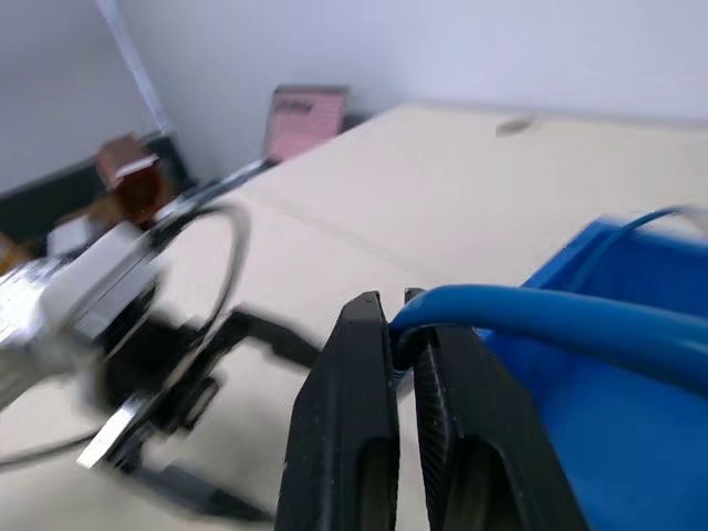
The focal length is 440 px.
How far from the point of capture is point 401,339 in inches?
3.08

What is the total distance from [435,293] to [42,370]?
208mm

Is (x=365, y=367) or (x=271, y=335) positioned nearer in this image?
(x=365, y=367)

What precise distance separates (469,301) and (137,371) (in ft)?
0.62

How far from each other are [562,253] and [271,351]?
0.17 metres

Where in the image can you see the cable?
(531,315)

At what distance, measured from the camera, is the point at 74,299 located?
0.18 m

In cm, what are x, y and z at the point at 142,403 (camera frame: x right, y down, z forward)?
(-9.7, 6.5, 20.4)

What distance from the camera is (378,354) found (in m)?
0.07

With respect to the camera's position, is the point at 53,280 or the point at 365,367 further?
the point at 53,280

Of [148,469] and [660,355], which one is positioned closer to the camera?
[660,355]

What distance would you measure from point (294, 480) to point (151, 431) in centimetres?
19.0

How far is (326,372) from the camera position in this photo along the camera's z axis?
0.226ft

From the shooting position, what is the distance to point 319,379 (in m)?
0.07

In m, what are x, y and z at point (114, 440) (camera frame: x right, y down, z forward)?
(-0.105, 0.079, 0.195)

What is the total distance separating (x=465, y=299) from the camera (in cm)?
6.7

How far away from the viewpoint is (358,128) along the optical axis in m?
0.83

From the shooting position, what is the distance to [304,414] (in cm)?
6.6
